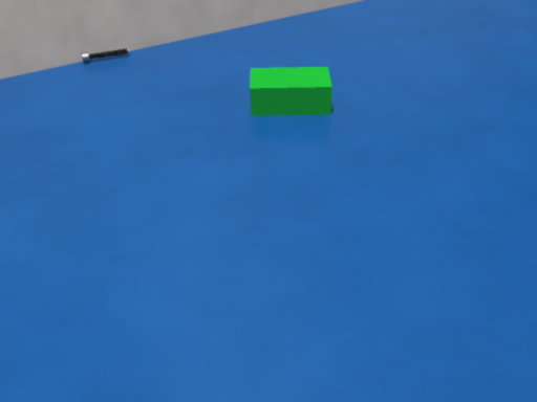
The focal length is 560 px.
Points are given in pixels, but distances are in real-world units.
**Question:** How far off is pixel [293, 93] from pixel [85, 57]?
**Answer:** approx. 0.208 m

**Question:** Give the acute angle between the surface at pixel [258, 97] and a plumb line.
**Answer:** approx. 0 deg

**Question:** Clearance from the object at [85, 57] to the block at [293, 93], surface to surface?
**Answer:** approx. 0.140 m

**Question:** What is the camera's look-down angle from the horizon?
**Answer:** approx. 38 deg

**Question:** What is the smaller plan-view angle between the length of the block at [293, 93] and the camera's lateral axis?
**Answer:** approx. 0 deg

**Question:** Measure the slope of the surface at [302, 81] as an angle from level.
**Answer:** approx. 0 deg

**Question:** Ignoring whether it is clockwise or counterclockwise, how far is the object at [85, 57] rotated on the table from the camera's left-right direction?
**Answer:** approx. 20 deg

